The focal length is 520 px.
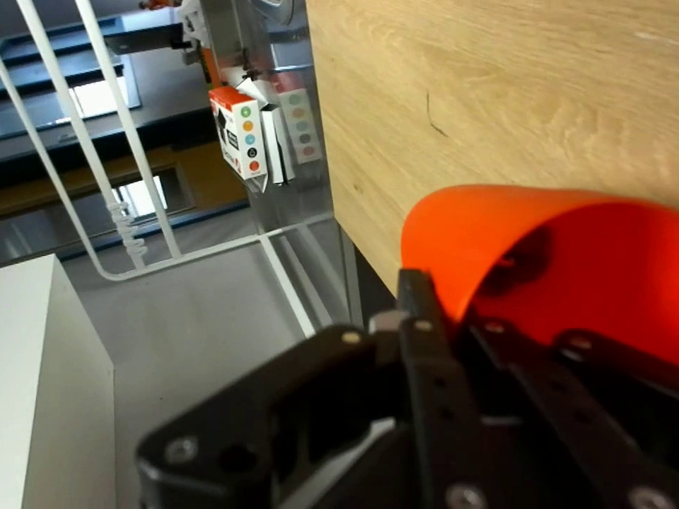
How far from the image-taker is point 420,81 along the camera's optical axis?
0.413 metres

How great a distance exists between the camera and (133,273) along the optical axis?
1.549 meters

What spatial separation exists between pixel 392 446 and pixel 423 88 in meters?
0.367

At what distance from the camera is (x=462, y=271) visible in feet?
0.475

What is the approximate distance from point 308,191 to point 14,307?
58.3 centimetres

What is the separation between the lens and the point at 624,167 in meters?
0.255

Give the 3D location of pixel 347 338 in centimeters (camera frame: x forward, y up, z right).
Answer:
(11.9, -1.9, 0.2)

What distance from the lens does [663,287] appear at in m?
0.173

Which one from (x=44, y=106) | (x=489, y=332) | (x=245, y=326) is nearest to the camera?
(x=489, y=332)

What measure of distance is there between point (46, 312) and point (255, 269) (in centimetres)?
66.1

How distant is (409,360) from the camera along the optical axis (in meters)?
0.107

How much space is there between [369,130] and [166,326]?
100.9cm

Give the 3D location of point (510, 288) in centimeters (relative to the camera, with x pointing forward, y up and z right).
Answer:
(21.3, -1.4, 6.9)

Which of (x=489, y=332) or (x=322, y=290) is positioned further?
(x=322, y=290)

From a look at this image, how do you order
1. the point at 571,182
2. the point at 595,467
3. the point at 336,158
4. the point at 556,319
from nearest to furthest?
the point at 595,467 → the point at 556,319 → the point at 571,182 → the point at 336,158

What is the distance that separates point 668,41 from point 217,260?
144.7 cm

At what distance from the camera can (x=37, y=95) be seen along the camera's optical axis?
2638mm

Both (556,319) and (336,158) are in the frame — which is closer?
(556,319)

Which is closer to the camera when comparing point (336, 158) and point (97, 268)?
point (336, 158)

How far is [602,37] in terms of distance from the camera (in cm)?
24.5

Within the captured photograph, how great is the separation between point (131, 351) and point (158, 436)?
133.1 cm

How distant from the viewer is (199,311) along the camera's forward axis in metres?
1.399

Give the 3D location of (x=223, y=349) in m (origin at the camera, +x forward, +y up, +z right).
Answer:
(1.273, -0.235, -0.286)
